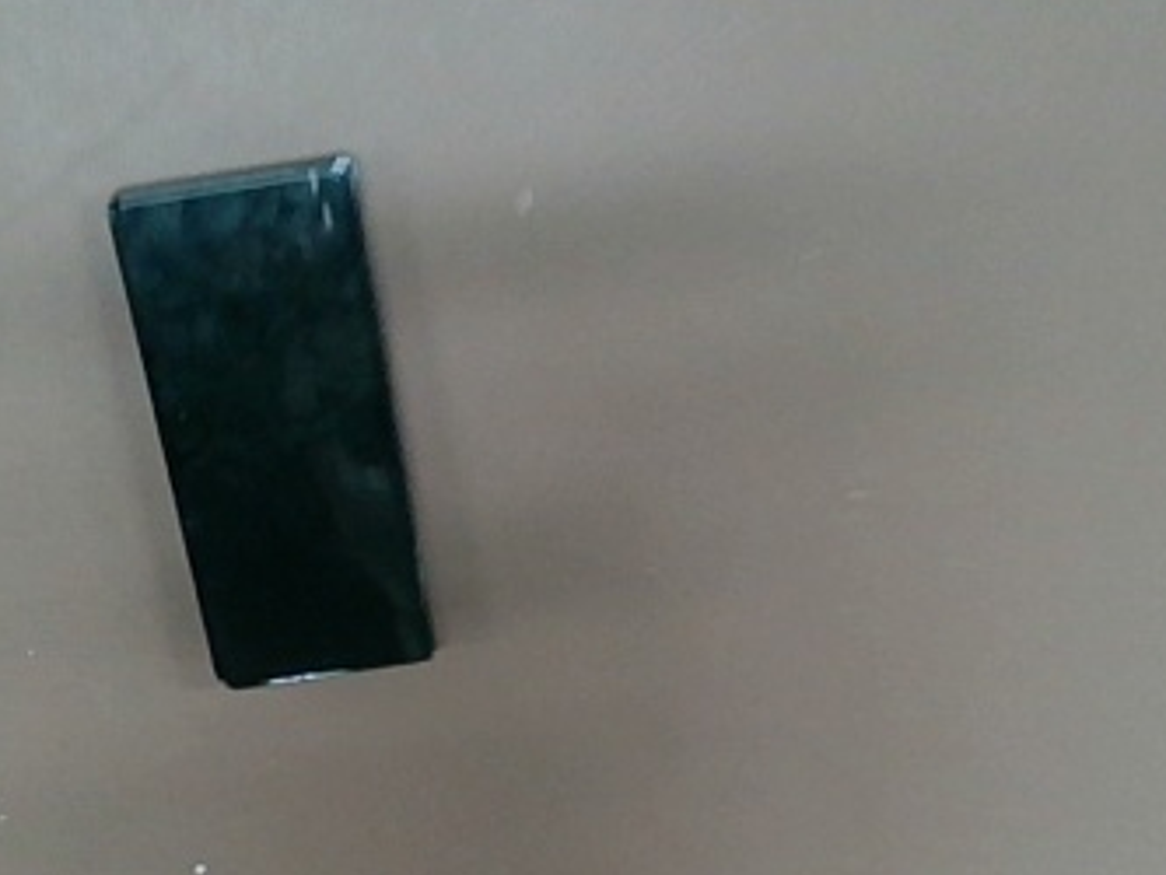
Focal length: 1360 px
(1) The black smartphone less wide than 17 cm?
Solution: Yes.
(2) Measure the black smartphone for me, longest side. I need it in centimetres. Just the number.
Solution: 15.5
